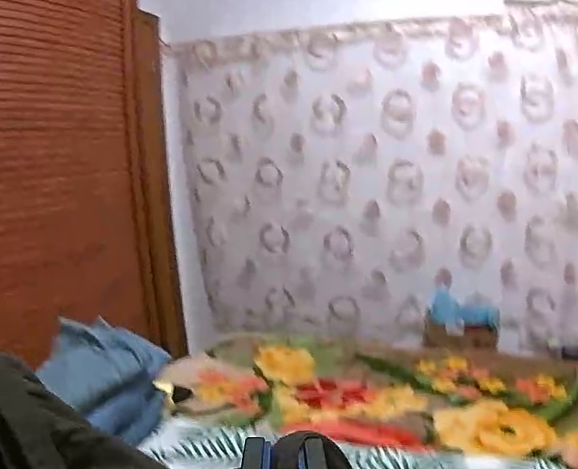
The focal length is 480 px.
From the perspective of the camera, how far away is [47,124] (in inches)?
43.99

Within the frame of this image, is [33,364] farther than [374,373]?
No

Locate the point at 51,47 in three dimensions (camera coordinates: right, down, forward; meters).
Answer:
(-0.618, -0.533, 1.116)

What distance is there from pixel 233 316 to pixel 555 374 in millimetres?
1677

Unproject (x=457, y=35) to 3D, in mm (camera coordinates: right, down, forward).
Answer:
(739, -925, 1953)

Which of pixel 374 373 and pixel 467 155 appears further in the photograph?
pixel 467 155

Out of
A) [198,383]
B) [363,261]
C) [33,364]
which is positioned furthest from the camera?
[363,261]

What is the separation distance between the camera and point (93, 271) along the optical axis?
1259 mm

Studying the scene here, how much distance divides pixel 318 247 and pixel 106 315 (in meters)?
1.213

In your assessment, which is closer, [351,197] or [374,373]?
[374,373]

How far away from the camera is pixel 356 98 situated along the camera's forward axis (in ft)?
7.053

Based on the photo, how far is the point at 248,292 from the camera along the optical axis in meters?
2.466

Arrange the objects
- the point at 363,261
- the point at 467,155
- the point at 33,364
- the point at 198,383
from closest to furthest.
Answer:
the point at 33,364
the point at 198,383
the point at 467,155
the point at 363,261

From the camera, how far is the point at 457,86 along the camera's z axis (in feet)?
6.521

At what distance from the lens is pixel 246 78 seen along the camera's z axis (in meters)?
2.315

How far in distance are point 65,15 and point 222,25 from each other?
51.09 inches

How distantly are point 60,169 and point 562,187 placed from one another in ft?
6.224

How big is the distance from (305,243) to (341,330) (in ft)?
1.504

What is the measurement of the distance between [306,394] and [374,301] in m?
1.014

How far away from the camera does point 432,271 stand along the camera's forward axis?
2131 mm

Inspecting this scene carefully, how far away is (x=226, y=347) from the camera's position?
5.270 ft

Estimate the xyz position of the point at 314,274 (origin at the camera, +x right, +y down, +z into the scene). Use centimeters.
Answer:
(12.4, 19.1, 232.4)

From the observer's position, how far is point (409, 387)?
1.288m
